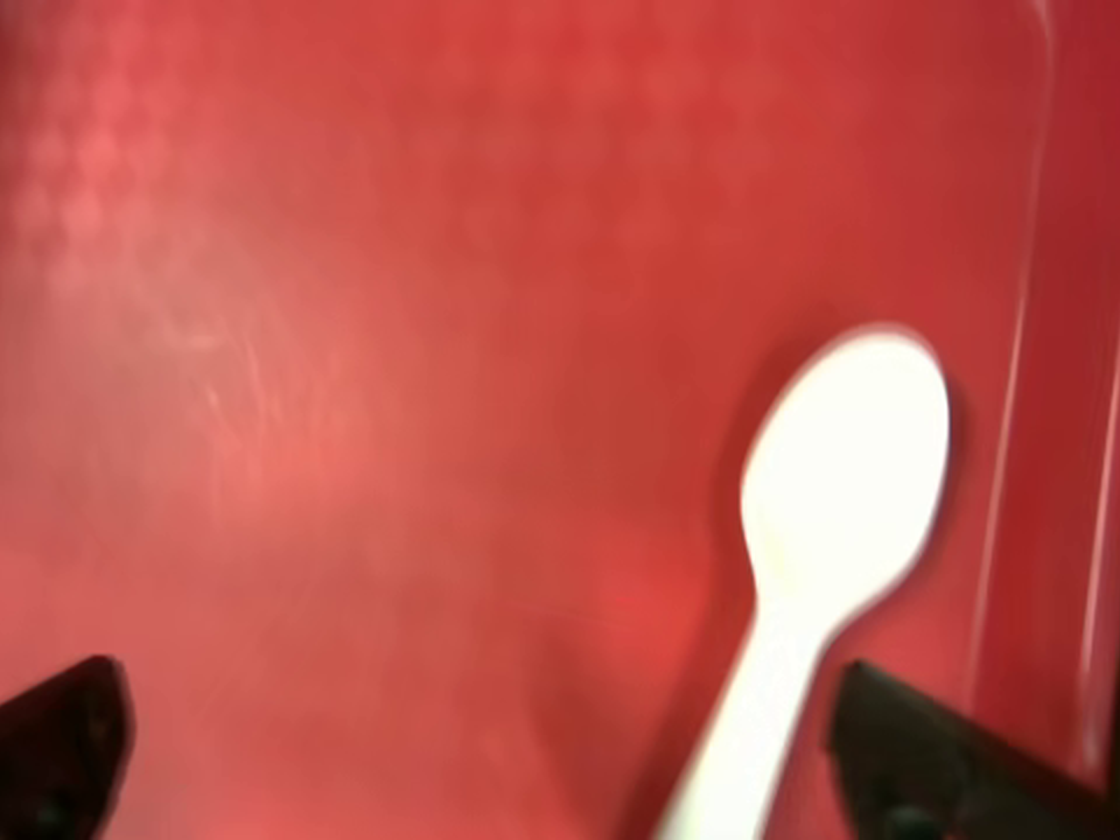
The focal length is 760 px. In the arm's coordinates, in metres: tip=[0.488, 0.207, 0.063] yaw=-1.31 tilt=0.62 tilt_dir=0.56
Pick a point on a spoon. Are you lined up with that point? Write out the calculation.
Spoon: pixel (845, 467)
Where the gripper would land if lowered straight down: (547, 633)
Offset right in the picture ≈ 0.058 m
Offset up in the picture ≈ 0.033 m
Picture right, in the arm's axes = (cos(yaw), sin(yaw)) = (cos(-1.31), sin(-1.31)) = (0.258, -0.966)
Picture up, in the arm's axes = (-sin(yaw), cos(yaw)) = (0.966, 0.258)
Move = offset right · picture right + offset up · picture up = 0.058 · (0.258, -0.966) + 0.033 · (0.966, 0.258) = (0.047, -0.048) m
Goal = tip + move = (0.488, 0.207) + (0.047, -0.048) = (0.535, 0.159) m
Length of the move = √(0.047² + (-0.048)²) = 0.067 m
Lined up (within 0.02 m)? 0.067 ≥ 0.02, so no
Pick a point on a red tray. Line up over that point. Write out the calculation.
Red tray: pixel (341, 290)
Where the gripper would land if lowered straight down: (547, 633)
Offset right in the picture ≈ -0.050 m
Offset up in the picture ≈ 0.081 m
Picture right, in the arm's axes = (cos(yaw), sin(yaw)) = (cos(-1.31), sin(-1.31)) = (0.258, -0.966)
Picture up, in the arm's axes = (-sin(yaw), cos(yaw)) = (0.966, 0.258)
Move = offset right · picture right + offset up · picture up = -0.050 · (0.258, -0.966) + 0.081 · (0.966, 0.258) = (0.065, 0.069) m
Goal = tip + move = (0.488, 0.207) + (0.065, 0.069) = (0.553, 0.276) m
Length of the move = √(0.065² + 0.069²) = 0.095 m
Lined up to begin with (within 0.02 m)? 0.095 ≥ 0.02, so no
